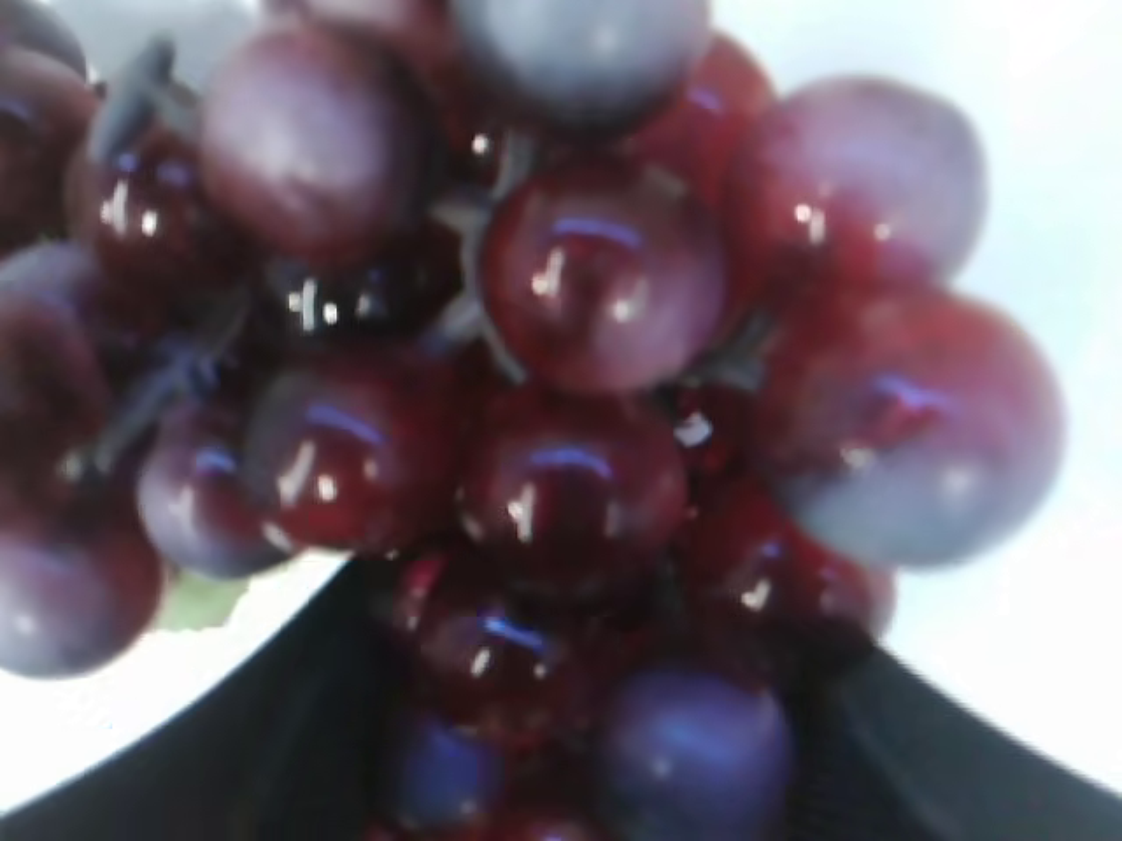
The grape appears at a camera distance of 83 mm.
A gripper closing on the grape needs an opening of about 26 mm.
